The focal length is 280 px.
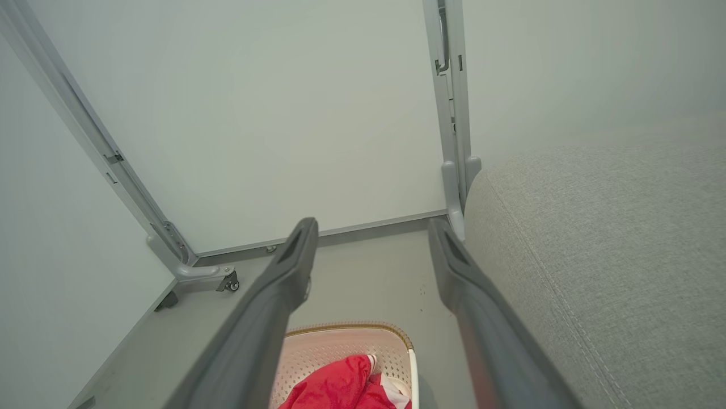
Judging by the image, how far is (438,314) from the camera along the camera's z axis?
0.644 meters

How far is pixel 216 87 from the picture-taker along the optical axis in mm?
732

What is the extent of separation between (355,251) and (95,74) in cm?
89.8

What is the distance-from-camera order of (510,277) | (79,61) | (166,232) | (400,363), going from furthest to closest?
(166,232), (79,61), (400,363), (510,277)

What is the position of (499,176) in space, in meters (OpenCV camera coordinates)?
(0.230, -0.045, 0.461)

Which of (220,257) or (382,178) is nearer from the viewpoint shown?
(382,178)

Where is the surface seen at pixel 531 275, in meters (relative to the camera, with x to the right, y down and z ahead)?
(0.188, 0.080, 0.305)

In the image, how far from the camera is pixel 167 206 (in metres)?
0.938

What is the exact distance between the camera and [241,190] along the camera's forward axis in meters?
0.885

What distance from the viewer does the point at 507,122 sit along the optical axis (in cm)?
72.2

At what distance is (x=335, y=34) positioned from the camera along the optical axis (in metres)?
0.655

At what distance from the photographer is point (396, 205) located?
87.6 centimetres

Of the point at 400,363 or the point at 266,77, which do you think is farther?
the point at 266,77

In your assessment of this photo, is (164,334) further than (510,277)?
Yes

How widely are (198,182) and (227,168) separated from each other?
0.119m

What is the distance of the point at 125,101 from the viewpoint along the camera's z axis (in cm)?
76.4

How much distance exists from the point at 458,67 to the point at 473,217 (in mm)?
396

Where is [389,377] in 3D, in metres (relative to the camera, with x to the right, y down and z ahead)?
(0.053, 0.336, 0.531)

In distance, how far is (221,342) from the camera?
0.062 m

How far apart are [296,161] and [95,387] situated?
0.845 m

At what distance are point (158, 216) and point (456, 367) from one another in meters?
1.012

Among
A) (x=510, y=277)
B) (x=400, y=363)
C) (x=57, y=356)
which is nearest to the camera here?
(x=510, y=277)

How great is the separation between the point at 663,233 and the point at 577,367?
0.158 metres
